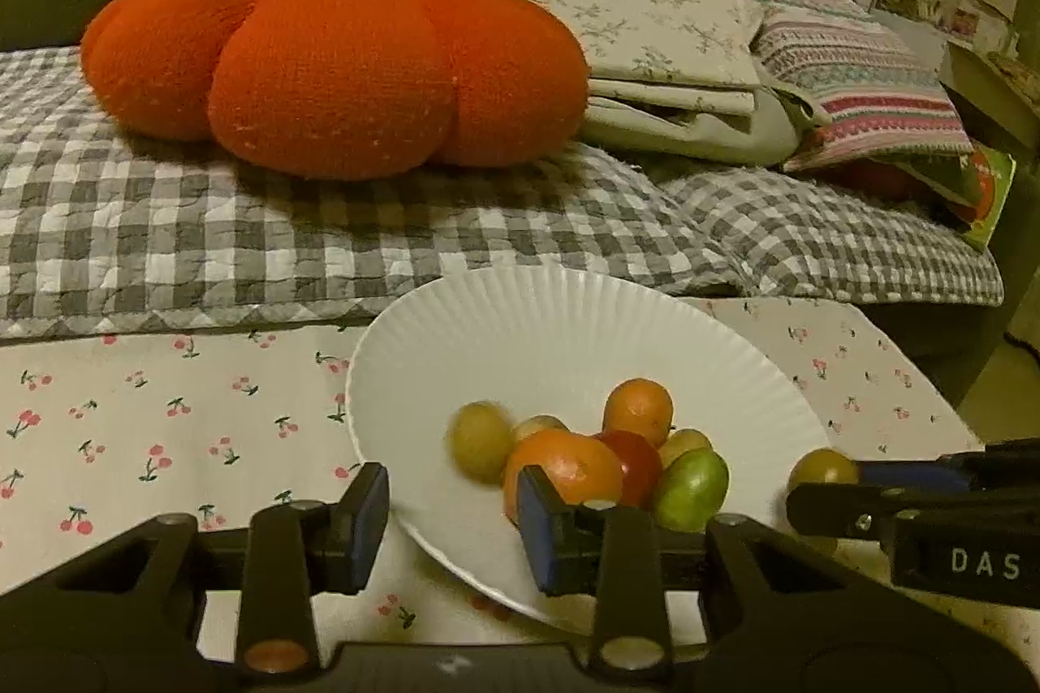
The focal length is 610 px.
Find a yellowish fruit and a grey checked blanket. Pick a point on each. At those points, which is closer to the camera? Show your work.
Yellowish fruit: pixel (481, 441), depth ≈ 22.5 cm
Grey checked blanket: pixel (12, 217), depth ≈ 25.7 cm
Compare the depths: 22.5 < 25.7
Closer to the camera: yellowish fruit
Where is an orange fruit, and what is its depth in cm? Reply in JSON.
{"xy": [639, 407], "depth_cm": 24.9}
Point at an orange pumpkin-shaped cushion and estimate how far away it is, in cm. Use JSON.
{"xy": [309, 78], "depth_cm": 26.8}
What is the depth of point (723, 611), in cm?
7.2
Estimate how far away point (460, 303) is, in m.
0.292
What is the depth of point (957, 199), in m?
0.577
